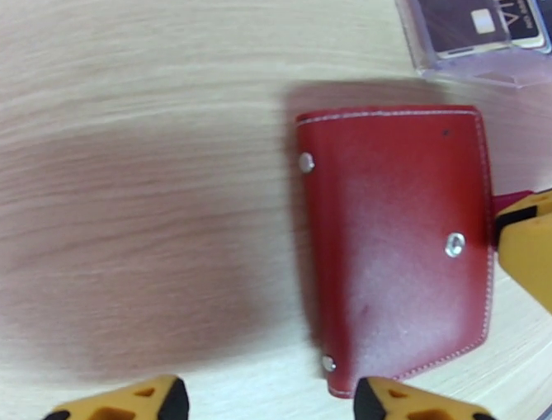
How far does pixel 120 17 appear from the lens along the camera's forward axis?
9.9 centimetres

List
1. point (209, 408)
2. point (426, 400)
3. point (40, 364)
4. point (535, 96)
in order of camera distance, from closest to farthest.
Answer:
point (426, 400), point (40, 364), point (209, 408), point (535, 96)

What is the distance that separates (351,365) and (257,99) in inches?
3.96

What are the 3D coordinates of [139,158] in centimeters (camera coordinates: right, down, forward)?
(-4.4, -1.7, 10.5)

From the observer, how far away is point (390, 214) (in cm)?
11.2

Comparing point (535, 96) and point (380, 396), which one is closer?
point (380, 396)

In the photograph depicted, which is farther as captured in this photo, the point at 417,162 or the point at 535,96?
the point at 535,96

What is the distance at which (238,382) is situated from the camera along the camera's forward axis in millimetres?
118

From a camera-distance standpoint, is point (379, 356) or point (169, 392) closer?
point (169, 392)

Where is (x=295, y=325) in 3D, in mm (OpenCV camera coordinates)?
(8, 43, 124)

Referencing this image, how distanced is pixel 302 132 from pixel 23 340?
0.410ft

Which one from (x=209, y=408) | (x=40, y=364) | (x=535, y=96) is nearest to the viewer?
(x=40, y=364)

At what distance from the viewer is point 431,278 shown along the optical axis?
0.117 m

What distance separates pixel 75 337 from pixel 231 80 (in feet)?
0.345

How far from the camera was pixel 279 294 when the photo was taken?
0.122 metres

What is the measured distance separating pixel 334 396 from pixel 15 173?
0.143 meters

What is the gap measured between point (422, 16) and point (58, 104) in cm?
15.2

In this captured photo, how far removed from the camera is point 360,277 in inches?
4.40

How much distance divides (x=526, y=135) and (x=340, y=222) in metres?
0.158

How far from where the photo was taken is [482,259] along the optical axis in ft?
0.400

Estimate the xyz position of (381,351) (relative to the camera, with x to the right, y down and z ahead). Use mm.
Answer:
(39, 52, 116)

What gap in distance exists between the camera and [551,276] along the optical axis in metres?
0.084

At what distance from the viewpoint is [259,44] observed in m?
0.115
